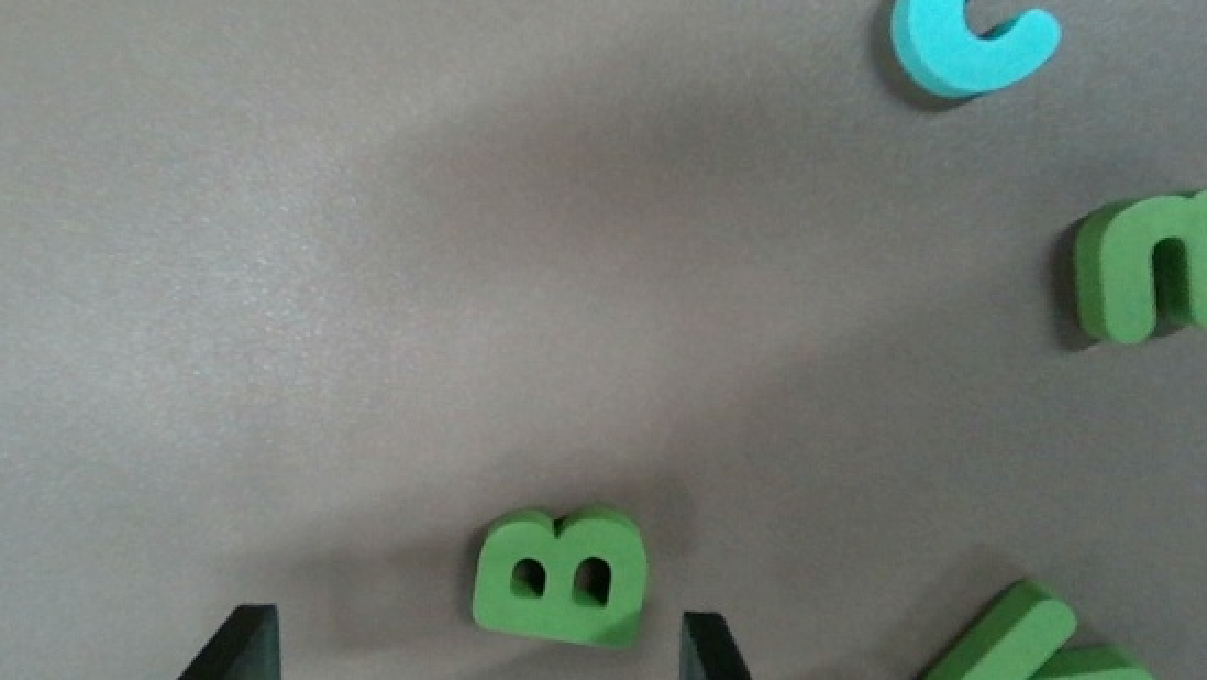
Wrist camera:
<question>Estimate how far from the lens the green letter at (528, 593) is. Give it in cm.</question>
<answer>16.1</answer>
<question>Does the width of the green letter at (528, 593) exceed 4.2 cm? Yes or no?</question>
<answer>No</answer>
